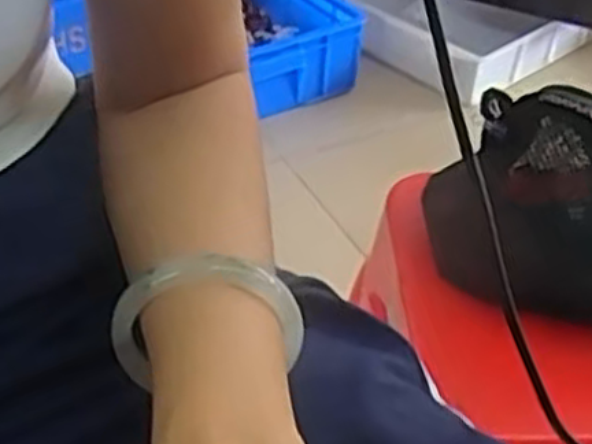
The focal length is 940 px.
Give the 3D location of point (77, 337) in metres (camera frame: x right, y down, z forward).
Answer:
(-0.094, 0.050, 0.399)

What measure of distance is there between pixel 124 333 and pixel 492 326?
37.1cm

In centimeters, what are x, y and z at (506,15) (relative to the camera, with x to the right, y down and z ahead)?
(43.3, -42.0, 200.2)

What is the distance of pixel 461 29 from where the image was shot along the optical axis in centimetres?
202.3

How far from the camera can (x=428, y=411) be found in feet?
1.461

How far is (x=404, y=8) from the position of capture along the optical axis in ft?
6.772

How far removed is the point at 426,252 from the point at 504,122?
106 millimetres

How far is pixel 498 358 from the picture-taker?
63.5 centimetres

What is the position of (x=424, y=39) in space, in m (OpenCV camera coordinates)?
(0.263, -0.372, 1.989)

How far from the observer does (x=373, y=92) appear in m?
2.003

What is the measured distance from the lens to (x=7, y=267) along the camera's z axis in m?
0.351

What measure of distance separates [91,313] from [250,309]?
108 mm

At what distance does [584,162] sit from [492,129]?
92 mm

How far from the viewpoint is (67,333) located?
0.393 m

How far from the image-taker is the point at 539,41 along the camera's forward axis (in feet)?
6.292

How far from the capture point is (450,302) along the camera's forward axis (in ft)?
2.159
